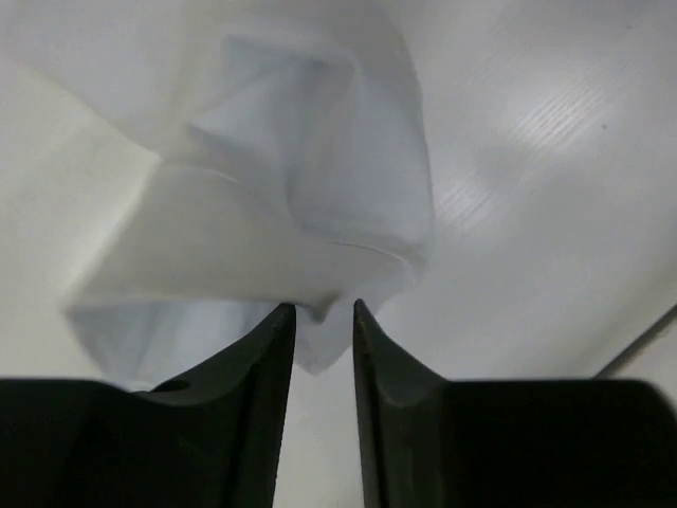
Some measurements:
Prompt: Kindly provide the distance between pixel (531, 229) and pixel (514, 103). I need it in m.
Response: I get 0.099 m.

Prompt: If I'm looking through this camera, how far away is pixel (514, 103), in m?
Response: The camera is 0.304 m from pixel (514, 103).

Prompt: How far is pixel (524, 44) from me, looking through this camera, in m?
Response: Approximately 0.294 m.

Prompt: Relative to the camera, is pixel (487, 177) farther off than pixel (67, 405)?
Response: Yes

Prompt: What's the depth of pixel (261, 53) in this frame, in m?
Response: 0.252 m.

